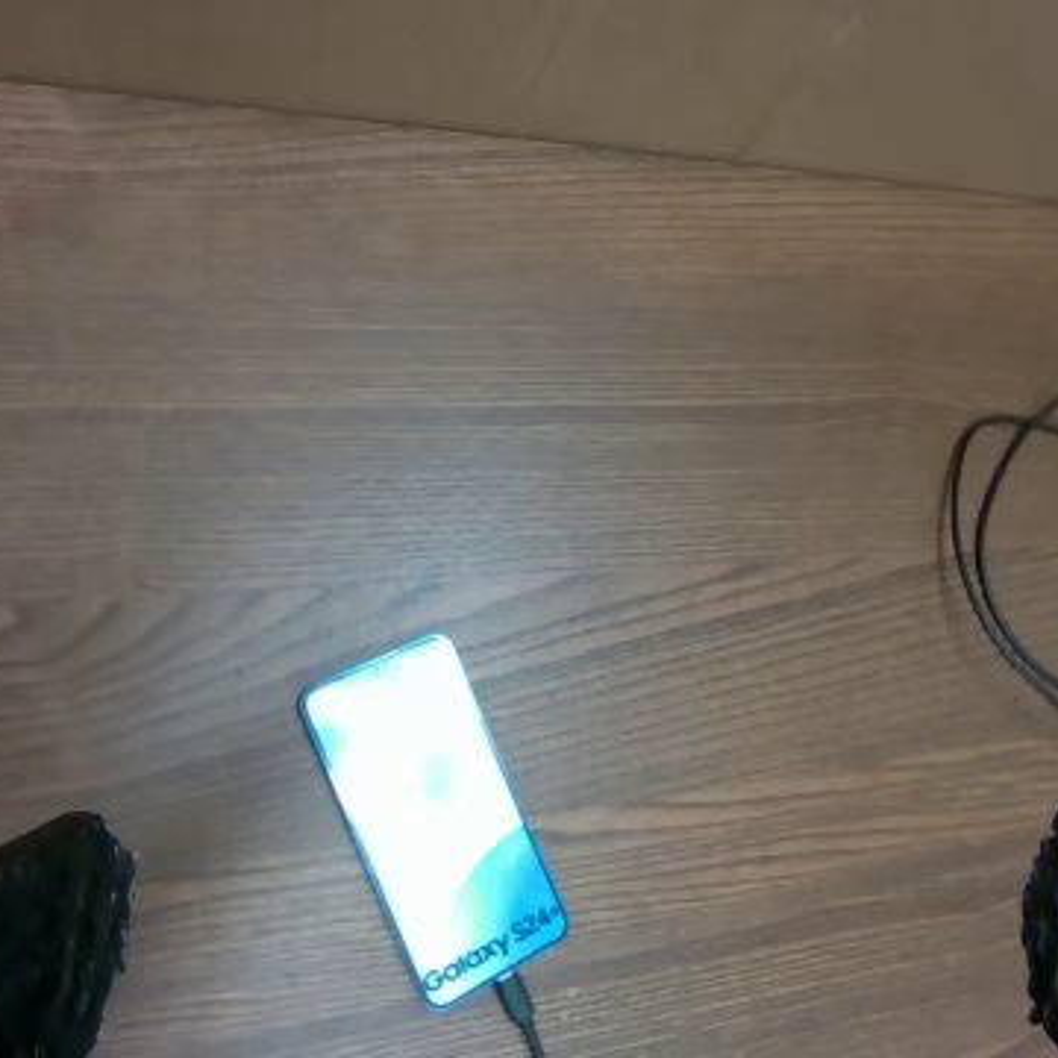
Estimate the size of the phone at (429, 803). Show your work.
Real size ≈ 15.7 cm
Edge pixels: (370, 663), (502, 974)
Apparent size = √((502 - 370)² + (974 - 663)²) = 338 px
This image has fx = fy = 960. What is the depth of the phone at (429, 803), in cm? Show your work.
Depth = focal length × real size / apparent size = 960 × 15.7 / 338 = 44.6 cm
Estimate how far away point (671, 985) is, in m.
0.479
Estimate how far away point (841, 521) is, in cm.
57.6
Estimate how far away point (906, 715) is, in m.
0.563
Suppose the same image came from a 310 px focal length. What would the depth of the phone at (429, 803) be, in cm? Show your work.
Depth = focal length × real size / apparent size = 310 × 15.7 / 338 = 14.4 cm
